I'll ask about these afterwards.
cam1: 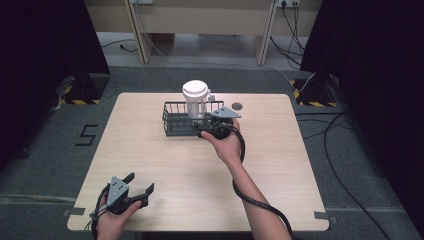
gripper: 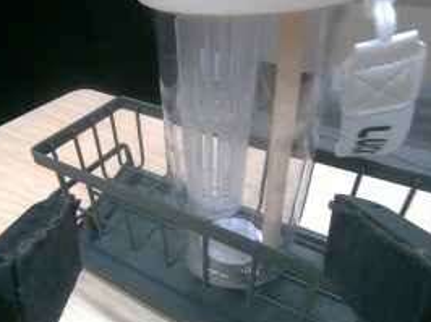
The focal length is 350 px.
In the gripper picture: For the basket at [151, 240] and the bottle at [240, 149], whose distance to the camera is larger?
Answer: The basket
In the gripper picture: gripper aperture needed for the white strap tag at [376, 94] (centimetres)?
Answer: Roughly 2.8 cm
